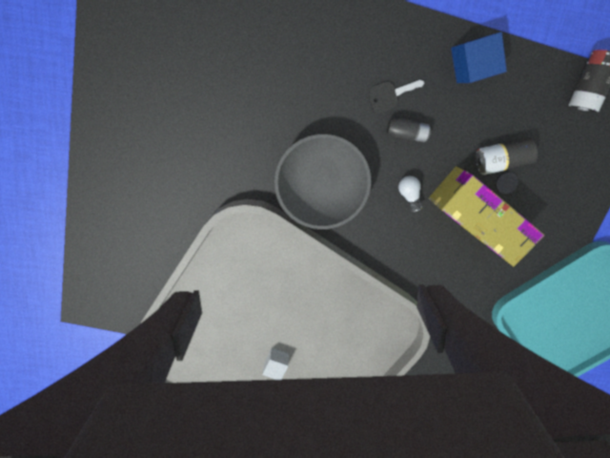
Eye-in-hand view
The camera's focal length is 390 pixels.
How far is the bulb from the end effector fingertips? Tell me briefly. 11.8 inches, roughly.
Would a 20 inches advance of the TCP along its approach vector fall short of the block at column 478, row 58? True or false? false
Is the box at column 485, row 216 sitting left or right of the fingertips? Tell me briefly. Right, as far as I can tell.
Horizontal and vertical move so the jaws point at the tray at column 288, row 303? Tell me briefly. 0.9 inches left and 7.5 inches down, then it's aligned.
